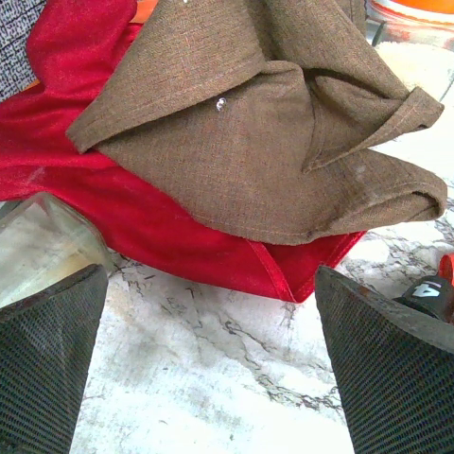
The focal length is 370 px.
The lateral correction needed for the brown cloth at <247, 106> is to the right.
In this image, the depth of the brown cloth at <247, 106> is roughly 24 cm.
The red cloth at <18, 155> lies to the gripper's left.
